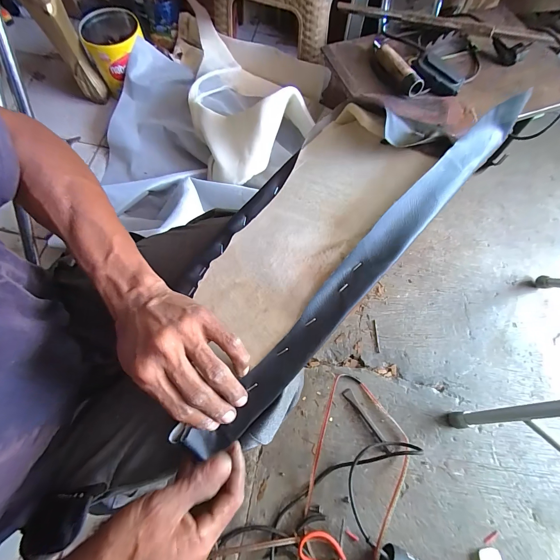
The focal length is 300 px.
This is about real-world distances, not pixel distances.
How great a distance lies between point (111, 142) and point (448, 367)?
982mm

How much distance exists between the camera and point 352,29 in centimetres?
87.1

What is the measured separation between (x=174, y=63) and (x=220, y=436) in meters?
0.896

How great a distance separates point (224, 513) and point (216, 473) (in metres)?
0.037

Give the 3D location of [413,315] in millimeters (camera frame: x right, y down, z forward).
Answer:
(313, 83, 694)

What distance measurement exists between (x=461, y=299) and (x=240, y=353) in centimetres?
64.7

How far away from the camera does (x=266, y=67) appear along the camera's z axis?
830mm

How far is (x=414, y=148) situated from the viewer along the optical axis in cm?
32.1

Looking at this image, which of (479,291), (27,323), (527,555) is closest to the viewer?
(27,323)

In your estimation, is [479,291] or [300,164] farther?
[479,291]

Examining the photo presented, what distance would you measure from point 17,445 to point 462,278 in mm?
833

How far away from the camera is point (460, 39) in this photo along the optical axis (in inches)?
26.04

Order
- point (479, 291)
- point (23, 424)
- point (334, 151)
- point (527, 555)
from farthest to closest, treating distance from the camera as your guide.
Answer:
point (479, 291), point (527, 555), point (334, 151), point (23, 424)

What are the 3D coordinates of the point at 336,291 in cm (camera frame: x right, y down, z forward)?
(5.5, 1.1, 28.6)

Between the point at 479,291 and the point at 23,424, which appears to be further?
the point at 479,291

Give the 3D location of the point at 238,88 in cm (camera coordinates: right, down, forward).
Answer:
(-11.2, -52.1, 80.8)

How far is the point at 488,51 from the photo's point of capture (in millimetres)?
683

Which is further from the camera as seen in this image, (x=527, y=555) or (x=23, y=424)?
(x=527, y=555)

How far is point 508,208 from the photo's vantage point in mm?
805

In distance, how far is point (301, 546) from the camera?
0.514 metres

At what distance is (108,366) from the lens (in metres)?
0.410

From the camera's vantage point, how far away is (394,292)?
71.1cm

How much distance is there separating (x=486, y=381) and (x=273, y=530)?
52.7 centimetres
